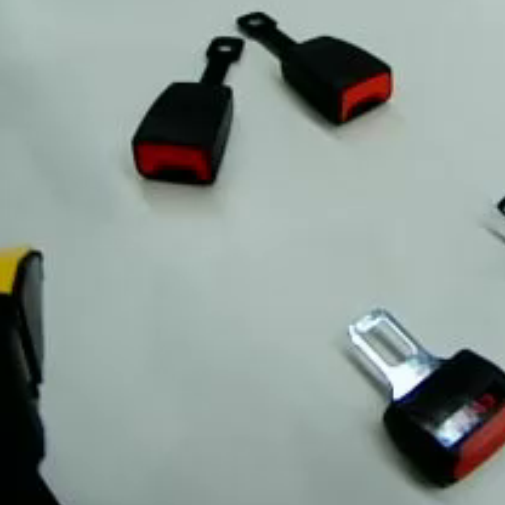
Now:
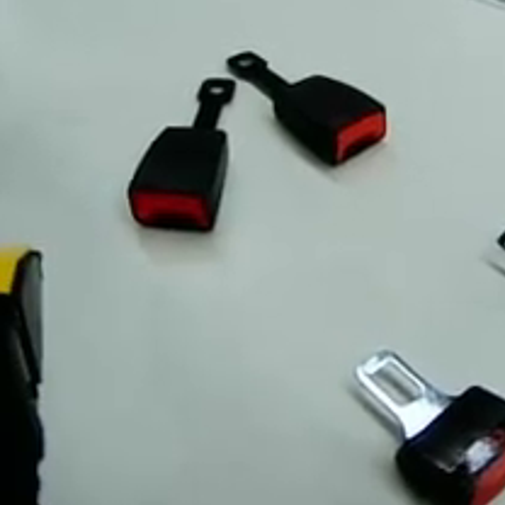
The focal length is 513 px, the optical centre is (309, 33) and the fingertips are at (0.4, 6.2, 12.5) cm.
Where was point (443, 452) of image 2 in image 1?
[430, 415]
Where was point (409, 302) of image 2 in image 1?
[405, 264]
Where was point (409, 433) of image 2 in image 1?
[397, 394]
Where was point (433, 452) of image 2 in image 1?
[420, 415]
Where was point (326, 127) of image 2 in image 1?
[332, 87]
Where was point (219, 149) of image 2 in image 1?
[225, 104]
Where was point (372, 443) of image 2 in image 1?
[361, 404]
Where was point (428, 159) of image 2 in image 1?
[433, 120]
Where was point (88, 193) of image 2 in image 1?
[92, 144]
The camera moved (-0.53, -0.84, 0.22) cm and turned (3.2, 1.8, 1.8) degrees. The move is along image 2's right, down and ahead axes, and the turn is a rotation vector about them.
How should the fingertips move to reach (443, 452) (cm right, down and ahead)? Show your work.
Match in image 1: (430, 415)
Lens distortion: too large to triangulate
Depth by eye ≈ 14.2 cm
Right of the camera ≈ 5.1 cm
Down from the camera ≈ 16.0 cm
From the fingertips = (right, down, depth) - fingertips = (5.1, 16.0, 14.2) - (0.4, 6.2, 12.5) = (4.7, 9.8, 1.7) cm
Is that point where the fingertips would close? no
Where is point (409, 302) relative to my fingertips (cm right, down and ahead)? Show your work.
Match in image 1: (405, 264)
Lens distortion: too large to triangulate
Depth by eye ≈ 23.6 cm
Right of the camera ≈ 5.2 cm
Down from the camera ≈ 13.9 cm
From the fingertips = (right, down, depth) - fingertips = (5.2, 13.9, 23.6) - (0.4, 6.2, 12.5) = (4.8, 7.7, 11.1) cm
Is that point where the fingertips would close? no
